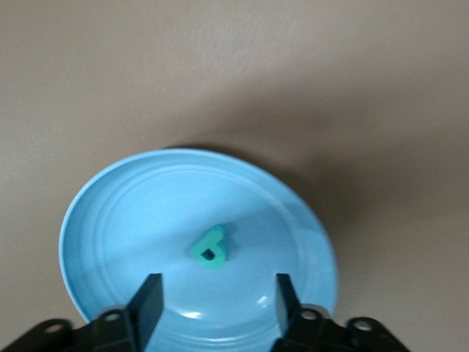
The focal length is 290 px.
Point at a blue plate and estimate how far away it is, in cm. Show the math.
Pixel: (137, 221)
Endpoints: (59, 250), (331, 250)
Size in pixels = 331 − 59 = 272 px
True size ≈ 18.8 cm
Distance = focal length × true size / size in pixels = 290 × 18.8 / 272 = 20.0 cm
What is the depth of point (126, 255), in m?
0.221
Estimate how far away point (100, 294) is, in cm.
22.6
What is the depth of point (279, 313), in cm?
14.6
